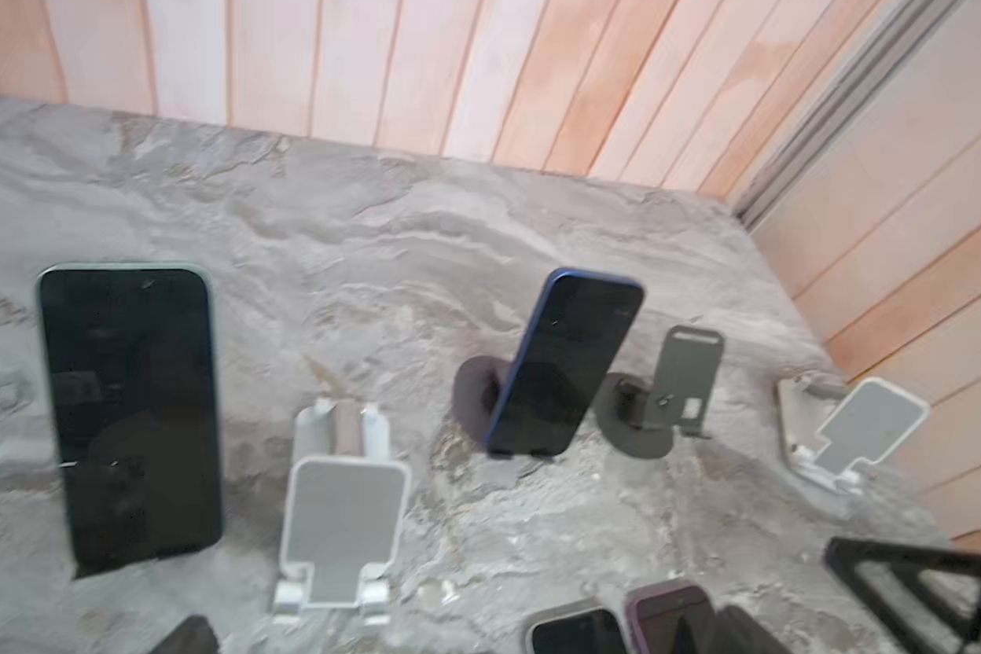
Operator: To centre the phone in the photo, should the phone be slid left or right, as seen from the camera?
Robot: Right.
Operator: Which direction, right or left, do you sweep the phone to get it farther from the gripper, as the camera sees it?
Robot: Left.
